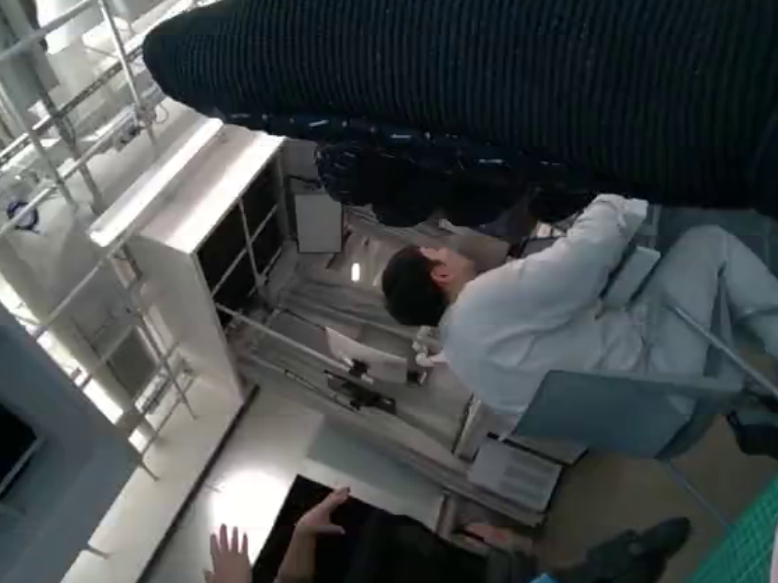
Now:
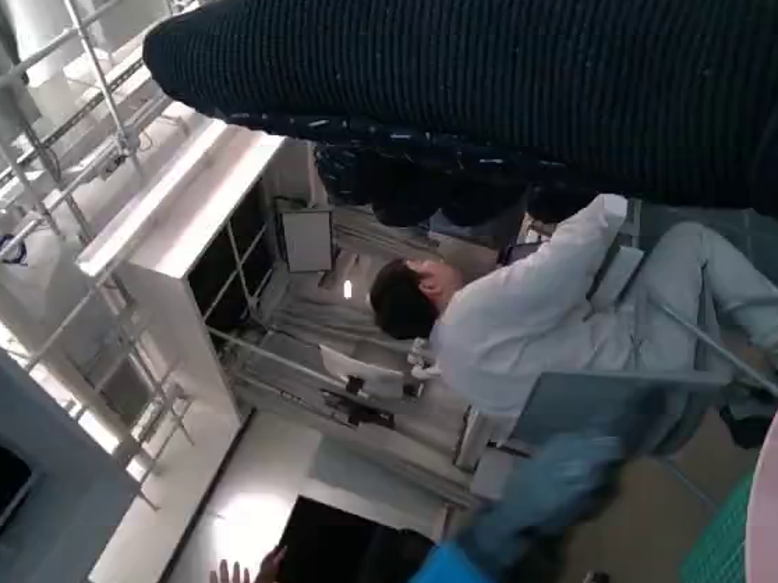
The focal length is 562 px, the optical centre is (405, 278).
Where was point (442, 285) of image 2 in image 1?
[455, 274]
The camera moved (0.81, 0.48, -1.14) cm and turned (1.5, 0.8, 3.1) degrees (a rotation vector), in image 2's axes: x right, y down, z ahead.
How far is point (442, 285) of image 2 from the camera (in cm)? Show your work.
Match in image 1: (455, 274)
Lens distortion: small
With the camera's turn undone = (455, 274) rotated by (-1.5, -0.8, -3.1) degrees = (447, 286)
Parallax in x = 447 − 442 = 5 px, too small to triangulate
Estimated depth ≈ 115.9 cm
